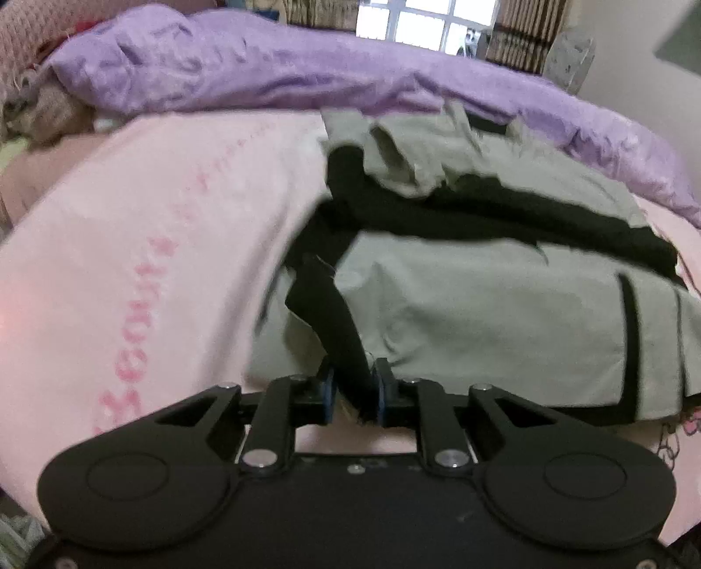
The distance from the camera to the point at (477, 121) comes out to 19.3 inches.
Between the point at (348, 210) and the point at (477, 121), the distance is 14.7 inches.
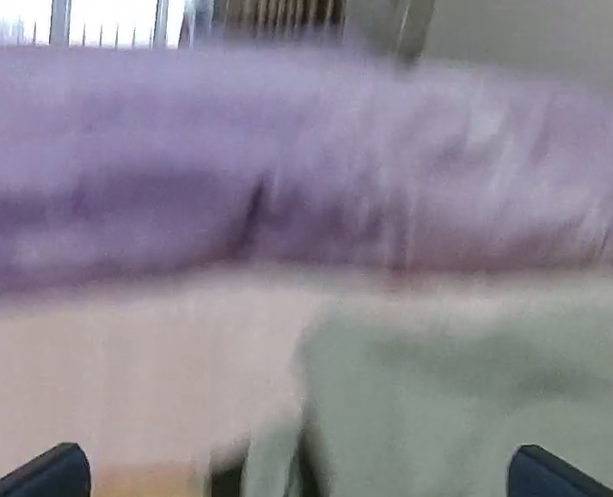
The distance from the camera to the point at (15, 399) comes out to 11.2 inches.
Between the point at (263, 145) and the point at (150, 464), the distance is 12.5 inches.
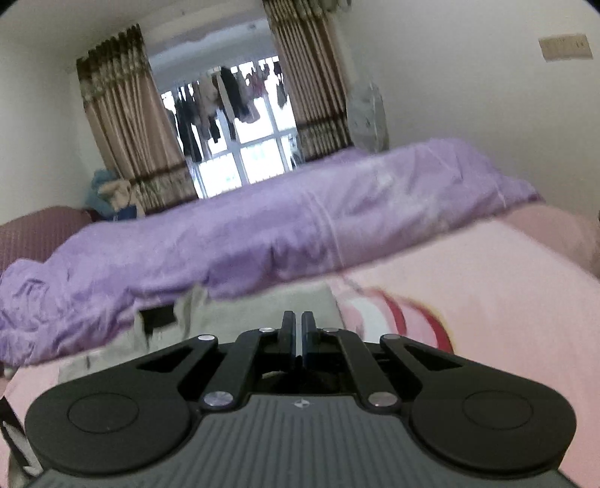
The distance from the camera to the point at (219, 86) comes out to 97.9 inches.
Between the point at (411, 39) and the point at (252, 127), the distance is 84.8 inches.
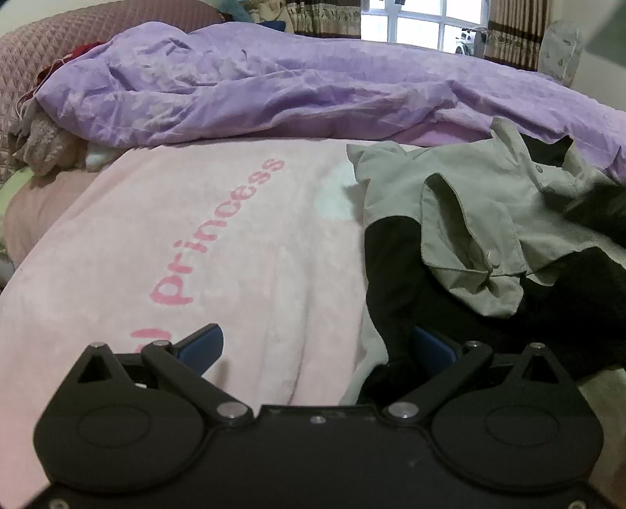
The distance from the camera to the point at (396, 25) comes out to 88.8 inches.
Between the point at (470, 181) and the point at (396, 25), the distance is 123.7 inches.
